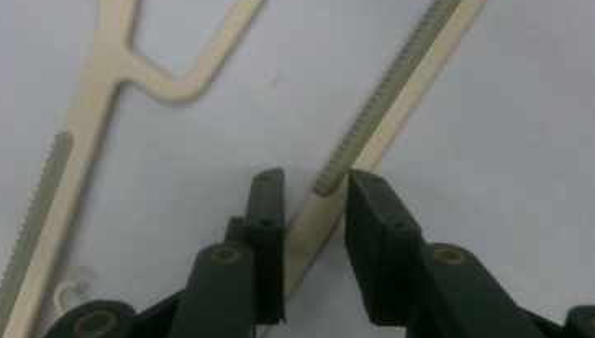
Prompt: distance from camera to the bar located at x=322, y=215 (inches)? Roughly is fine. Return JSON.
Response: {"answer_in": 4}

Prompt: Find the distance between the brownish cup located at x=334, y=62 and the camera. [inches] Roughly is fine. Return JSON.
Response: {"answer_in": null}

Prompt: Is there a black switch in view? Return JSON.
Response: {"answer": false}

